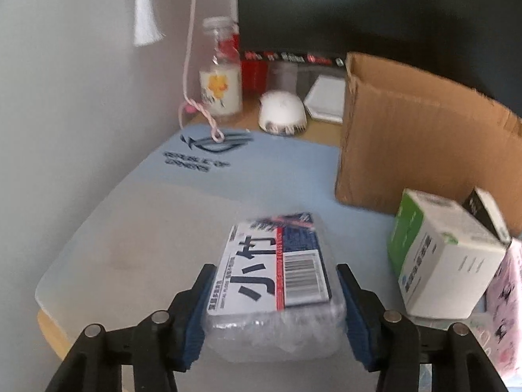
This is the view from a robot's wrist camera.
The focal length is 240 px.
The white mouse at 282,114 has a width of 6.0 centimeters.
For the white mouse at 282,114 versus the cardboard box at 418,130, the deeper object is the white mouse.
